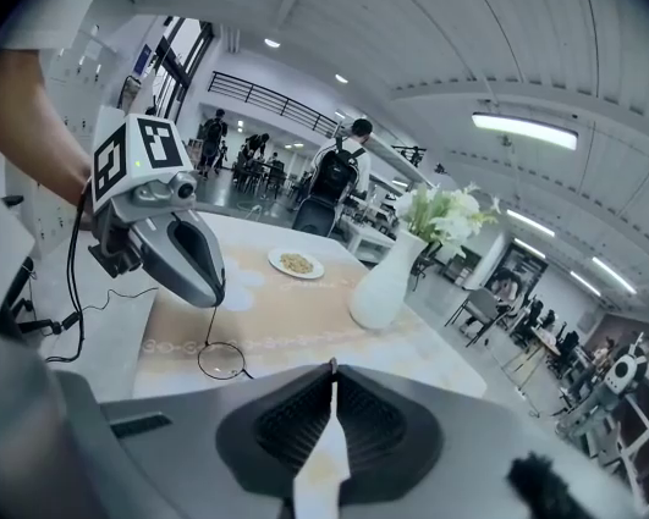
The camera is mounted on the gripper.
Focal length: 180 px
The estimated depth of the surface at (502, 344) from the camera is 2.432 m.
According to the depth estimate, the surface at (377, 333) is 0.346 m from the camera.
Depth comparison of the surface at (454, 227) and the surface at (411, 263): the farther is the surface at (411, 263).
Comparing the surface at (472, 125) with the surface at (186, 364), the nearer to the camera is the surface at (186, 364).
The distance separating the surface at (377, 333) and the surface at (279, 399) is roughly 0.327 m.
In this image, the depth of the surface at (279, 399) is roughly 0.060 m.
